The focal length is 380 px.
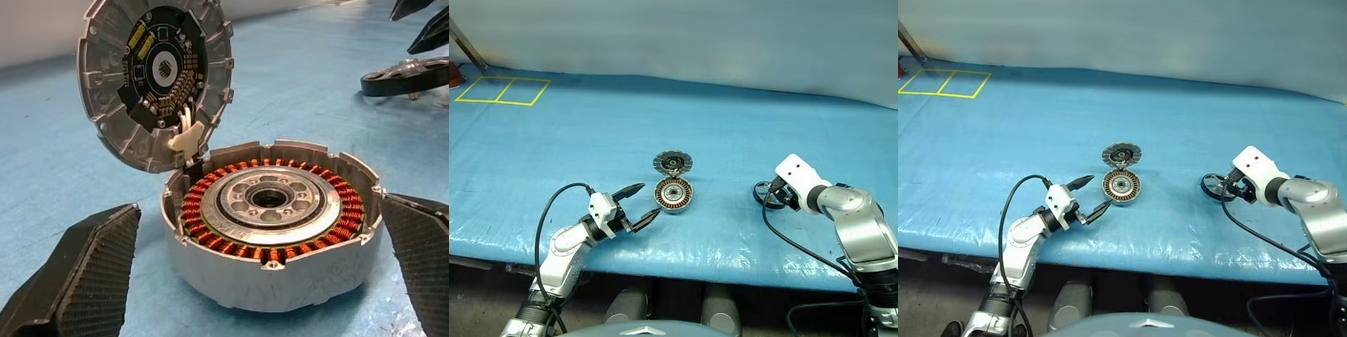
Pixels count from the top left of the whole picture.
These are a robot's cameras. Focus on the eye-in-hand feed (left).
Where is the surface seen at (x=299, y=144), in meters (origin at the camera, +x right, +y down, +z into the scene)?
(0.039, -0.012, 0.194)

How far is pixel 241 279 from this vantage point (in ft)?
0.415

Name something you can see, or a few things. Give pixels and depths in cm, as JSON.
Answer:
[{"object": "lid", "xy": [158, 63], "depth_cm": 15.9}]

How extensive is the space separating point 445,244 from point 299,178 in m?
0.098

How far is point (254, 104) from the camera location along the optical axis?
33.7 cm

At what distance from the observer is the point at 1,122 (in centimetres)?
33.7

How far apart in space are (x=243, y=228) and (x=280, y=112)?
190 mm

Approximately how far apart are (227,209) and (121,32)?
0.263 feet

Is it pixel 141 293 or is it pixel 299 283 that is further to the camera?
pixel 141 293

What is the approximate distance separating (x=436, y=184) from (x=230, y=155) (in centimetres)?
12.0

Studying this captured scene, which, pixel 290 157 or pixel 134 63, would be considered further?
pixel 290 157

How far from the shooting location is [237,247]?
141mm

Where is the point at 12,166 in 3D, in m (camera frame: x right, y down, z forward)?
(-0.148, -0.001, 0.261)

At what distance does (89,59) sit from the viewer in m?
0.126

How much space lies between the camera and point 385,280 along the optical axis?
0.156 meters

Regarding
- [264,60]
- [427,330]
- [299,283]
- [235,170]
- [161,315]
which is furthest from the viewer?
[264,60]

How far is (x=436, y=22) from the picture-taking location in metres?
0.315

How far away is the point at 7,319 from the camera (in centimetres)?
6.1
